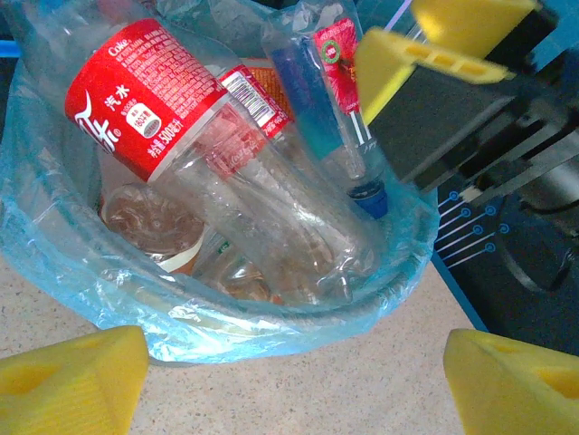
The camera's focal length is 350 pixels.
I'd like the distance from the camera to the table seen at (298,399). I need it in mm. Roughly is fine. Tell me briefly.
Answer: The table seen at (298,399) is at a depth of 429 mm.
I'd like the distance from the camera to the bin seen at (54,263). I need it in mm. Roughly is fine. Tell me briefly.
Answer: The bin seen at (54,263) is at a depth of 135 mm.
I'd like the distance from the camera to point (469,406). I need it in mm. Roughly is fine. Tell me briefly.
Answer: Point (469,406) is at a depth of 81 mm.
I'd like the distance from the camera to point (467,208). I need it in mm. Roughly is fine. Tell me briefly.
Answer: Point (467,208) is at a depth of 634 mm.
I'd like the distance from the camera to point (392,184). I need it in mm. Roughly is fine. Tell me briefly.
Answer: Point (392,184) is at a depth of 247 mm.
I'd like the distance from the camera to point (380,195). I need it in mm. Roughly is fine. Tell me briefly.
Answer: Point (380,195) is at a depth of 242 mm.
